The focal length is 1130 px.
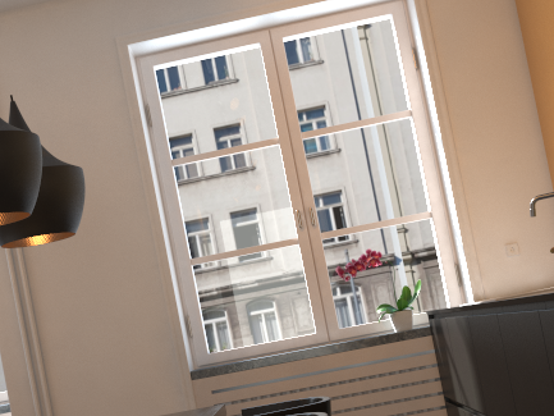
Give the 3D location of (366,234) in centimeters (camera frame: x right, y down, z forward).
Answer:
(434, 135, 5613)

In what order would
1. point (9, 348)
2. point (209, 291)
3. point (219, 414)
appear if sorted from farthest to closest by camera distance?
1. point (209, 291)
2. point (9, 348)
3. point (219, 414)

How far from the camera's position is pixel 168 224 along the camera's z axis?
5929 mm

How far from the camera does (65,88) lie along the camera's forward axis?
5768mm

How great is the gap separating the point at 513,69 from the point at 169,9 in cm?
172

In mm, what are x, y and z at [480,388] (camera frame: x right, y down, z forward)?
(767, 684, 4325)

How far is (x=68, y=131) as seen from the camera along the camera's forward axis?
574cm

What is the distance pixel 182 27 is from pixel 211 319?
51.3 m

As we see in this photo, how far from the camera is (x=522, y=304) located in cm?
337

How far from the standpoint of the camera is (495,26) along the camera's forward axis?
18.9 feet

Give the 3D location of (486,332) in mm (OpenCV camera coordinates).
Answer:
(717, 429, 3948)

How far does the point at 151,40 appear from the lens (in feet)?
19.0

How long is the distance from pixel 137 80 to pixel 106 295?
3.74 ft

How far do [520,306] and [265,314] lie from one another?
174ft

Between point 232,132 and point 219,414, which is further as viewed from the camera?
point 232,132

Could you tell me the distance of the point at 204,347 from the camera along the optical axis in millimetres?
5841

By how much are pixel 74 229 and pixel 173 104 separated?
179 ft

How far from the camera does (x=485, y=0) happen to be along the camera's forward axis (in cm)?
577

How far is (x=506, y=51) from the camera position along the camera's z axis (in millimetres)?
5742

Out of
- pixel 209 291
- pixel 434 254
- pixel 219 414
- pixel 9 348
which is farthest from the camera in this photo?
pixel 209 291

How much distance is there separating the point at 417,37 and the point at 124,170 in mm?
1609

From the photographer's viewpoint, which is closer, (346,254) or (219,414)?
(219,414)
